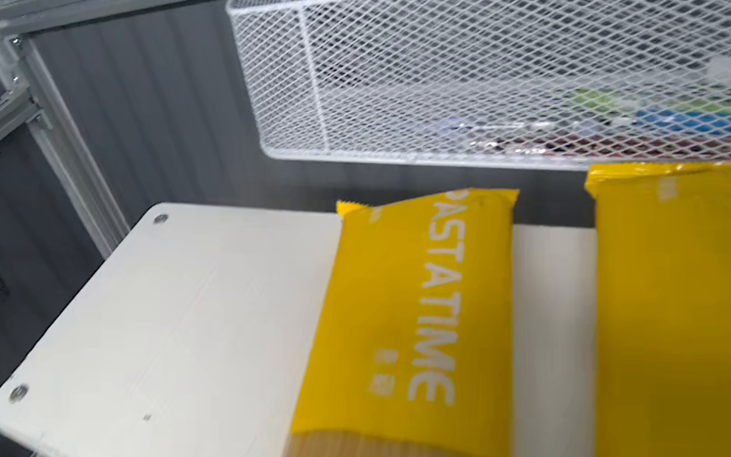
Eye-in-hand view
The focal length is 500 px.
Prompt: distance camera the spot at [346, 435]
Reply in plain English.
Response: Depth: 18.4 centimeters.

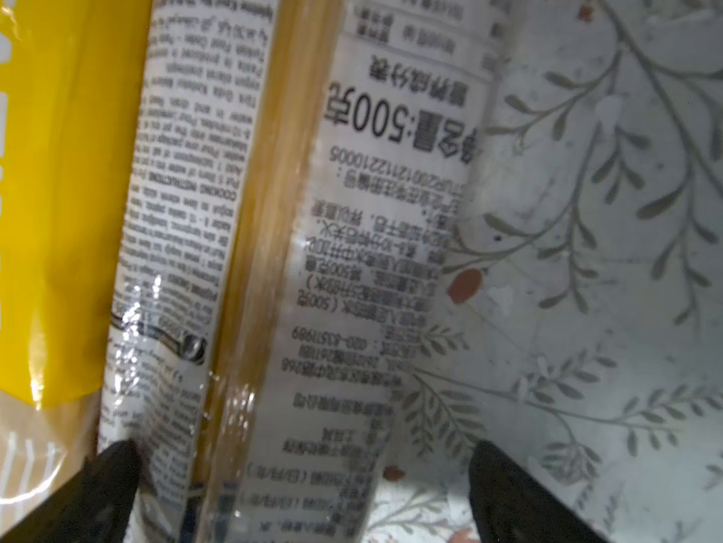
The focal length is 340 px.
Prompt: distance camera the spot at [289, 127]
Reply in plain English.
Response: Depth: 7.2 centimeters.

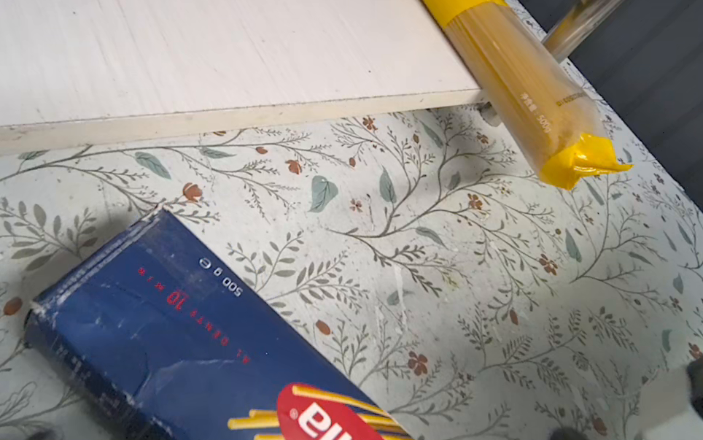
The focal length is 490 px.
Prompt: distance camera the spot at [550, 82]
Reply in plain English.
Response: Depth: 36.9 centimeters.

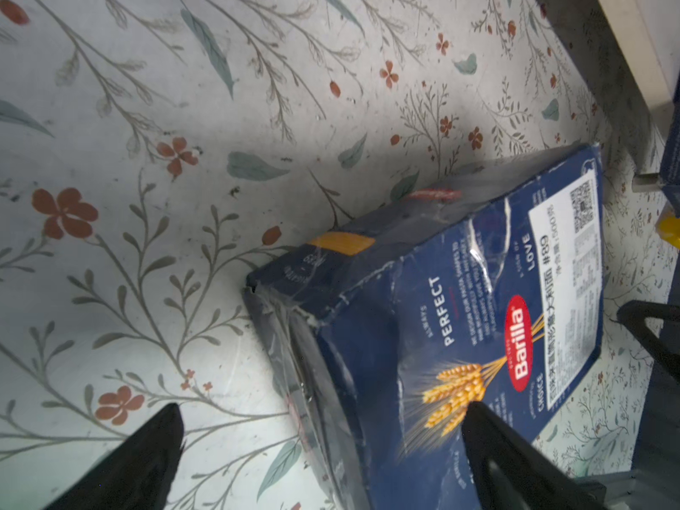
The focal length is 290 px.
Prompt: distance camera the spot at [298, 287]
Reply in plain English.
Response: Depth: 10.8 centimeters.

